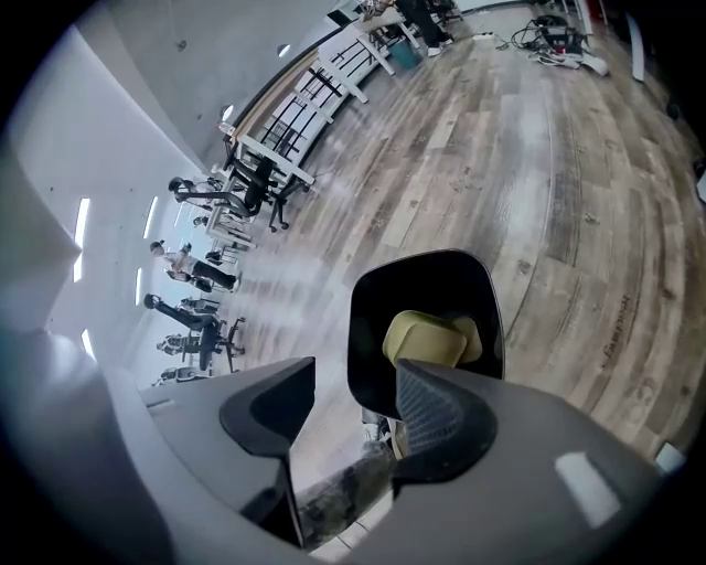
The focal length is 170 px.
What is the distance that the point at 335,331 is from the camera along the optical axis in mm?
686

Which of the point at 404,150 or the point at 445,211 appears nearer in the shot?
the point at 445,211

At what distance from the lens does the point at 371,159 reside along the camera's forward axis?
2.758 feet

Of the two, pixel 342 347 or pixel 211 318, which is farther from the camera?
pixel 211 318

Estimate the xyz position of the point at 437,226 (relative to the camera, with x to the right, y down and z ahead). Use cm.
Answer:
(26.4, -17.4, 48.7)

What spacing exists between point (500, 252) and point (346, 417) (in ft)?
2.435

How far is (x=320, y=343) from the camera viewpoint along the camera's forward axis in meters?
0.737

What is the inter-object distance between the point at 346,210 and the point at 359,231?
0.671 ft

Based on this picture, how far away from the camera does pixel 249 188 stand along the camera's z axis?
46.91 inches

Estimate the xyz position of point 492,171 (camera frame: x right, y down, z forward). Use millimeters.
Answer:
(438, -349, 382)

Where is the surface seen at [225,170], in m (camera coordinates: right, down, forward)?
(-0.985, -0.849, 0.948)

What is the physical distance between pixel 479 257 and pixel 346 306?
1.626ft

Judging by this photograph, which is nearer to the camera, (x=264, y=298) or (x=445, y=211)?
(x=445, y=211)

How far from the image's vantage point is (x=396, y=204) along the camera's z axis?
62.7cm

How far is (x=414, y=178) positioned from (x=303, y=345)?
0.943 metres

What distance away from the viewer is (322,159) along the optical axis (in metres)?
1.415

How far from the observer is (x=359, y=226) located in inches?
29.65

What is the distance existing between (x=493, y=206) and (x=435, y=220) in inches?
7.22

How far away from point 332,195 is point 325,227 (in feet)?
0.820

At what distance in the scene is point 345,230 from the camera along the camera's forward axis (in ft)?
2.682

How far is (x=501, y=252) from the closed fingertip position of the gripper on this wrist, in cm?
46.8

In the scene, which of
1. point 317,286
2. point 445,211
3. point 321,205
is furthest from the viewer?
point 321,205

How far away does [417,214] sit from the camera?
1.802 feet

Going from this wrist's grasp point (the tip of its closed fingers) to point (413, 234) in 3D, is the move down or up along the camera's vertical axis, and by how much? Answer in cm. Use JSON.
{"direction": "up", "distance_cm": 21.4}

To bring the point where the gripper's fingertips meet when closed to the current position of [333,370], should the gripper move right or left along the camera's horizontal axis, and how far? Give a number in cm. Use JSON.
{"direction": "left", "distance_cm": 7.9}

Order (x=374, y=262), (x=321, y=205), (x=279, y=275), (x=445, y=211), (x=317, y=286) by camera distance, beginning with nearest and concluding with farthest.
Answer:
(x=445, y=211) → (x=374, y=262) → (x=317, y=286) → (x=321, y=205) → (x=279, y=275)

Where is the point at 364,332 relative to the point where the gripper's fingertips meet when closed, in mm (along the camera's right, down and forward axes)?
(24, 34, 170)
